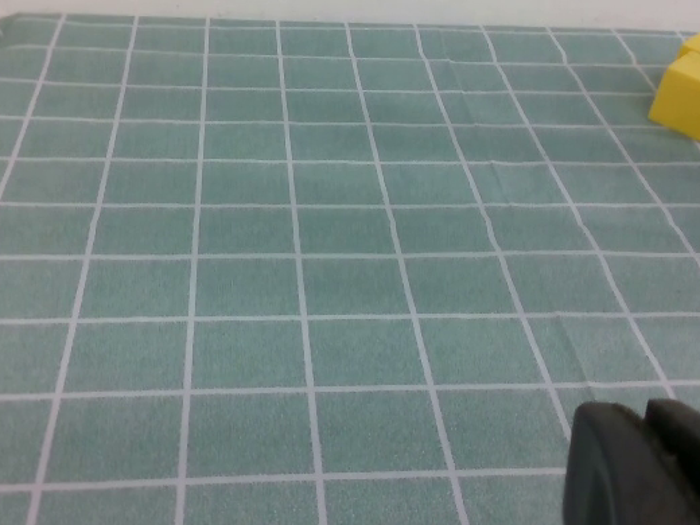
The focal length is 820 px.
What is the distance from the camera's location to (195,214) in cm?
40.4

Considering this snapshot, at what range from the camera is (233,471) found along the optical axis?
0.29 metres

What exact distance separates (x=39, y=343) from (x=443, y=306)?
172mm

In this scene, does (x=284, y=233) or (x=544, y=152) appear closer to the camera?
(x=284, y=233)

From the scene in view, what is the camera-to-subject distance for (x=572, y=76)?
55.6 cm

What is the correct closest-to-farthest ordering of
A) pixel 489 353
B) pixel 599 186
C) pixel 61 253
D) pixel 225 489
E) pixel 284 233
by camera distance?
pixel 225 489 < pixel 489 353 < pixel 61 253 < pixel 284 233 < pixel 599 186

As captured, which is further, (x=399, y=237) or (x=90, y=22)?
(x=90, y=22)

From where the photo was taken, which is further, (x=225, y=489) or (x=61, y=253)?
(x=61, y=253)

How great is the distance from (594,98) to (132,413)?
0.37 m

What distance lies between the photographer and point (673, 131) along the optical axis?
1.669 feet

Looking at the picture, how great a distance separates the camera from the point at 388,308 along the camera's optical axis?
1.194ft

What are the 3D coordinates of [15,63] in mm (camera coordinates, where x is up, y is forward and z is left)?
(123, 503, 207)

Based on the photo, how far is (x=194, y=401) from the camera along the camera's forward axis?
0.31m

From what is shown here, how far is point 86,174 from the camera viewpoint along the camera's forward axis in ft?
1.39

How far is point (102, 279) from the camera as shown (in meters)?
0.36

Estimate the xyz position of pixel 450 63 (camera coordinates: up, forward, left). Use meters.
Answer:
(0.134, 0.555, -0.068)

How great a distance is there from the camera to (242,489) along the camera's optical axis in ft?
0.94

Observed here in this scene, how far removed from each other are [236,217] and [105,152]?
90mm

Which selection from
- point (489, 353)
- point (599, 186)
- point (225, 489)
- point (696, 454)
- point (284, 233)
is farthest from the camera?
point (599, 186)

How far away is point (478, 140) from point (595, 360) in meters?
0.17

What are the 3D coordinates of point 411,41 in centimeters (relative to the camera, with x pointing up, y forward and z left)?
(15.6, 57.7, -4.3)

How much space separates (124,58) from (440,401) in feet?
1.07

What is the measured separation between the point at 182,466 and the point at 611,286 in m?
0.22
